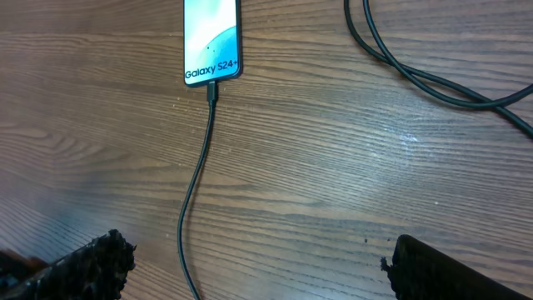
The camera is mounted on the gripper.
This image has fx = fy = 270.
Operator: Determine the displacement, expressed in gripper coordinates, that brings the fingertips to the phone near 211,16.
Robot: Left 6.3 cm, then up 8.1 cm, then forward 27.6 cm
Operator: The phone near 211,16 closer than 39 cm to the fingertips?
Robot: Yep
